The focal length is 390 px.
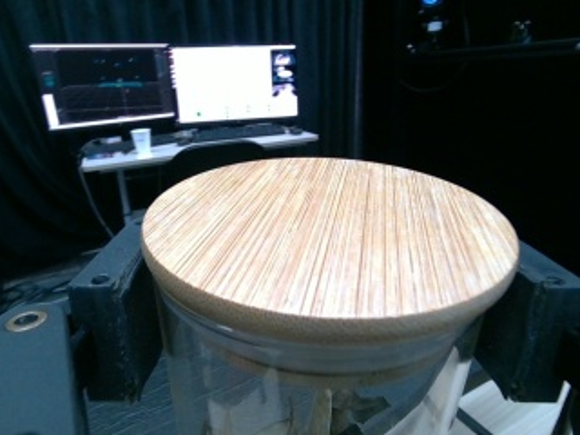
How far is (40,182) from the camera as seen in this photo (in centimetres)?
192.2

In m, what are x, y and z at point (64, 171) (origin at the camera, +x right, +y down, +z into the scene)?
(-1.172, -0.240, 1.984)

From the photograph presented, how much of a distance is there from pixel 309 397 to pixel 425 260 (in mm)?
30

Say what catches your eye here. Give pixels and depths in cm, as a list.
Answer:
- wooden lid [328, 238]: 7.3 cm

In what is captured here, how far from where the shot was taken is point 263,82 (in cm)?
190.2

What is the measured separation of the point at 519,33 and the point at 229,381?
1401mm

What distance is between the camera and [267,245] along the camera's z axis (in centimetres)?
7.0

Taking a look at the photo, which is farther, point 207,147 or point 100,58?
point 100,58

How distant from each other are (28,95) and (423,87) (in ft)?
5.83

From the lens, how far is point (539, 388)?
76mm

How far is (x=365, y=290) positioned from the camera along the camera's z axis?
5.9cm

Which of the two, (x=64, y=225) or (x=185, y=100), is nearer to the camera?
(x=185, y=100)

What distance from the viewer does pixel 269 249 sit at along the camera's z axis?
6.9 cm

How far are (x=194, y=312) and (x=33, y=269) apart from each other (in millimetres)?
2410

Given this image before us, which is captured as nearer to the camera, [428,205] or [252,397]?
[252,397]

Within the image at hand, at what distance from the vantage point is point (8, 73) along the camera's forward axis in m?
1.74

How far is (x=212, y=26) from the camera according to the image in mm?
2056

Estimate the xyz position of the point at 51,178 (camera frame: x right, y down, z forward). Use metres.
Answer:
(-1.214, -0.199, 1.942)
